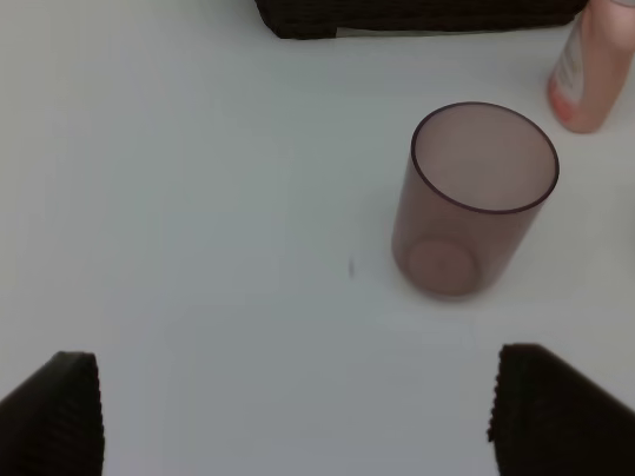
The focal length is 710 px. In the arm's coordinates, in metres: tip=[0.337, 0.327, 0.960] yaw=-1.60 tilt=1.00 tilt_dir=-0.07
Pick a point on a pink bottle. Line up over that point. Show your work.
Pink bottle: pixel (599, 58)
Where the gripper would land: below the picture
Gap right in the picture ≈ 0.201 m
Gap up in the picture ≈ 0.267 m
Picture right, in the arm's axes = (cos(yaw), sin(yaw)) = (cos(-1.60), sin(-1.60)) = (-0.029, -1.000)
Picture up, in the arm's axes = (-sin(yaw), cos(yaw)) = (1.000, -0.029)
Move = gap right × picture right + gap up × picture up = 0.201 × (-0.029, -1.000) + 0.267 × (1.000, -0.029) = (0.261, -0.209) m
Goal = tip + move = (0.337, 0.327) + (0.261, -0.209) = (0.598, 0.118) m
Distance to move = √(0.261² + (-0.209)²) = 0.334 m
Lined up before the move (within 0.02 m)? 0.334 ≥ 0.02, so no
